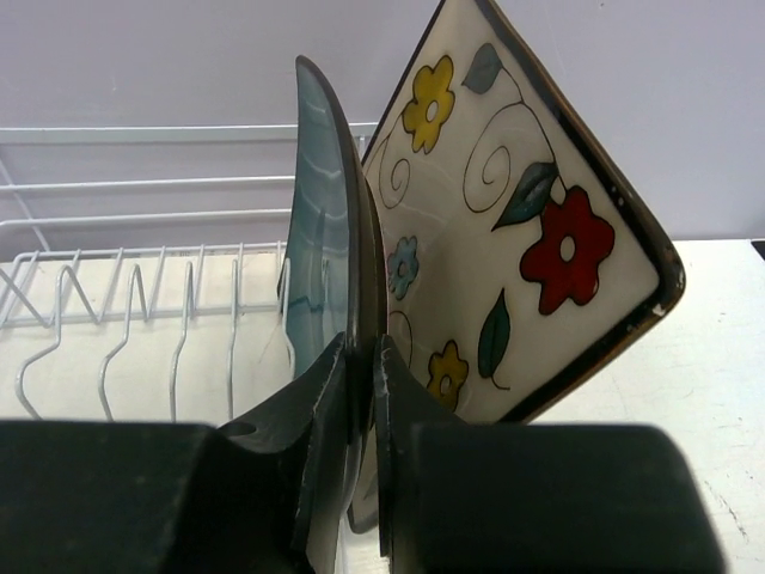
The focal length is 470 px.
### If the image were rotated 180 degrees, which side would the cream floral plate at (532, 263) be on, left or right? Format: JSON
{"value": "left"}

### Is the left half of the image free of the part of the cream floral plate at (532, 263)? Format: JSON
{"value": "yes"}

